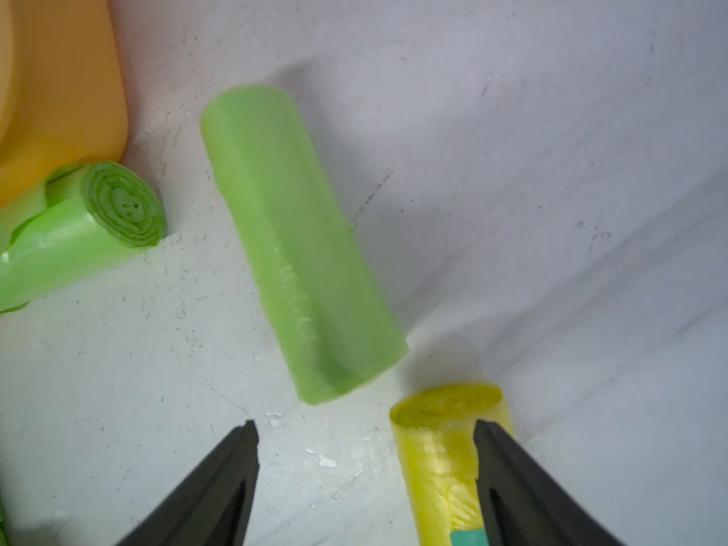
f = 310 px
**Need depth of pixel (652, 298) from the camera. Use m. Number only.**
0.143

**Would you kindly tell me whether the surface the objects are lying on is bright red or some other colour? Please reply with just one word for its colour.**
White

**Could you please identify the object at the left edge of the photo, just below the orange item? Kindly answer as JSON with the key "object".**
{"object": "roll of green plastic bags"}

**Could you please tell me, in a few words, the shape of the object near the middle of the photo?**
A long cylinder

**What's the distance to the green roll at (300, 246) from the camera position? Use m. Number only.**
0.131

